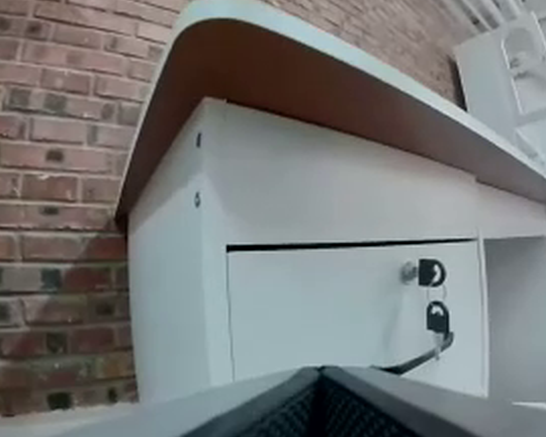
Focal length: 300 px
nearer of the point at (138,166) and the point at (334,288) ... The point at (334,288)
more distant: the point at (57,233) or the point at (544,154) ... The point at (544,154)
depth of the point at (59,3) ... 57.4 cm
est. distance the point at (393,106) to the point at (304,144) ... 6.0 cm
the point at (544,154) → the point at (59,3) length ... 308.2 cm
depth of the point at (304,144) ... 18.9 cm
